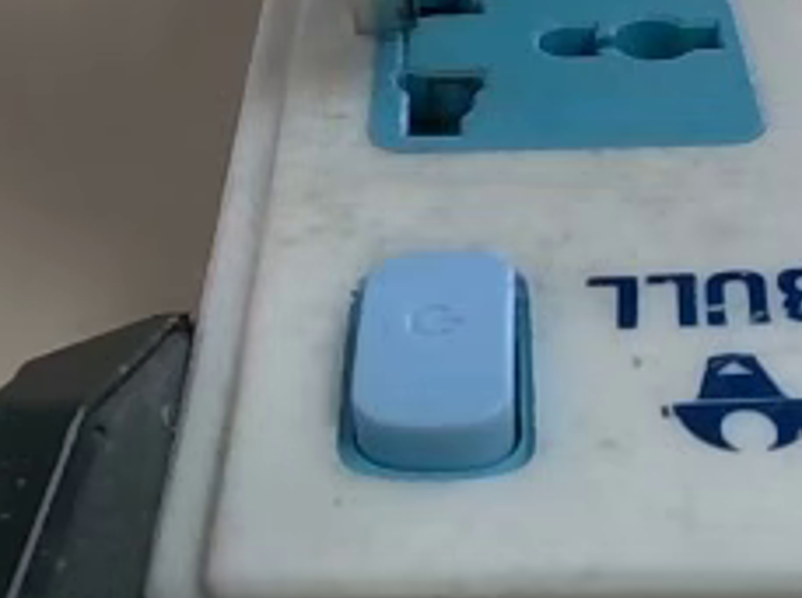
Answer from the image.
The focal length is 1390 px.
how far away is the blue switch from the camera in this shot 91 mm.
What's the minimum gripper opening that fits around the blue switch? 11 mm.
